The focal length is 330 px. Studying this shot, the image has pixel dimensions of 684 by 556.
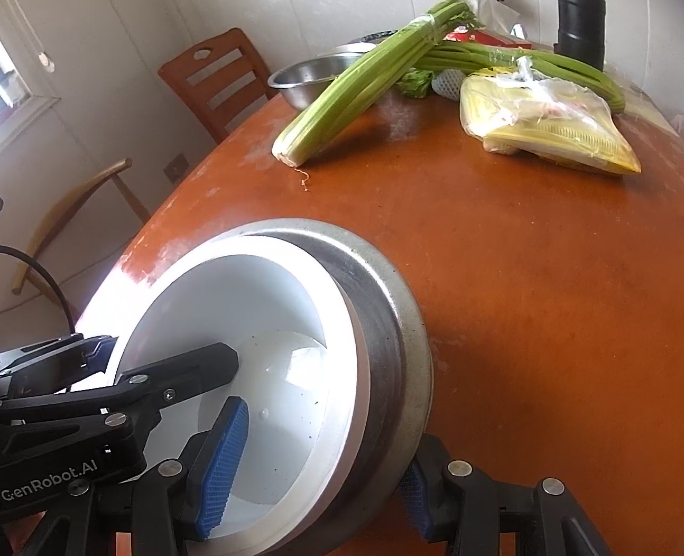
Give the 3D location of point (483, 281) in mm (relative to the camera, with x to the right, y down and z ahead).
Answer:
(102, 0, 219)

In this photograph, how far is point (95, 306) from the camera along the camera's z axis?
0.973ft

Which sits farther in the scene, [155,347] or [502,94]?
[502,94]

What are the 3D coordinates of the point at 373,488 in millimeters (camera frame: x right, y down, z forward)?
(10, 57, 76)

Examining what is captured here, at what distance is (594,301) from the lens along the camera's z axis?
0.622ft

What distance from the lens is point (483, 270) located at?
22.4 cm

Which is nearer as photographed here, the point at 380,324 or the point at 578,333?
the point at 380,324

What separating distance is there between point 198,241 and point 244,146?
0.195 metres

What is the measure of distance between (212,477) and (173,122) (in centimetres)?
131.0

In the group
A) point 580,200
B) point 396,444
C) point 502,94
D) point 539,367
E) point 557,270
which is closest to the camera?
point 396,444

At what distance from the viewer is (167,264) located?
0.303m

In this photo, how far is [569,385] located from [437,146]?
27.3 cm

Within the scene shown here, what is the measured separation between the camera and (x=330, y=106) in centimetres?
31.5

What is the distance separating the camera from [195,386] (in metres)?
0.109

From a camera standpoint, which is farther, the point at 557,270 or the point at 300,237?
the point at 557,270

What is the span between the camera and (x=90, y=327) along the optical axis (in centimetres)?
27.7

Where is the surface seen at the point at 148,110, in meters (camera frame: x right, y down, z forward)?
(-0.667, -0.631, 0.912)

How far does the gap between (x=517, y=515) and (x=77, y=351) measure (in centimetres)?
19.0

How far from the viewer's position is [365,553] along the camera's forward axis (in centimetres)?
12.7

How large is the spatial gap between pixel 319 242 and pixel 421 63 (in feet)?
1.311

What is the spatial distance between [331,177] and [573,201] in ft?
0.812

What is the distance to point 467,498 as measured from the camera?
5.9cm

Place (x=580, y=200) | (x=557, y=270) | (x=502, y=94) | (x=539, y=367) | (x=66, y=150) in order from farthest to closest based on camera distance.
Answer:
(x=66, y=150)
(x=502, y=94)
(x=580, y=200)
(x=557, y=270)
(x=539, y=367)
